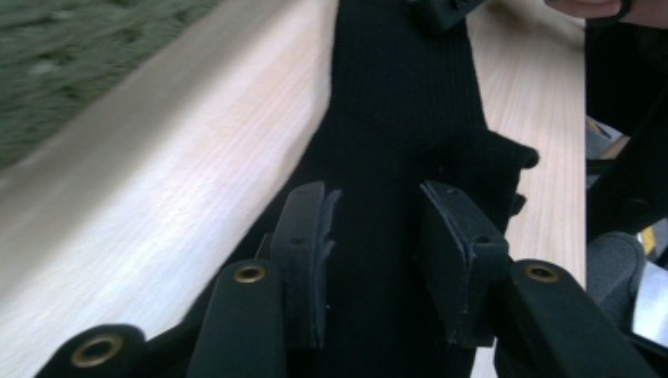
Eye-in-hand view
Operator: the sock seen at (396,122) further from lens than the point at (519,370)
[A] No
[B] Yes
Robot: [B]
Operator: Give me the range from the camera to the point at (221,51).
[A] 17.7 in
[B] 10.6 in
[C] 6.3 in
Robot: [C]
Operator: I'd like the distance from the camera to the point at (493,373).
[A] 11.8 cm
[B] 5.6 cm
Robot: [A]
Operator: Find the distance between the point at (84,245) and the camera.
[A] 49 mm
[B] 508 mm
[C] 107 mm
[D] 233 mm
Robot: [C]
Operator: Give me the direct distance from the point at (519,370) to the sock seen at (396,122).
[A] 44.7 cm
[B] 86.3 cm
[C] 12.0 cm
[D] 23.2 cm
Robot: [C]
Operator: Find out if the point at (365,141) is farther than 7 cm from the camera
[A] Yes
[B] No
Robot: [A]
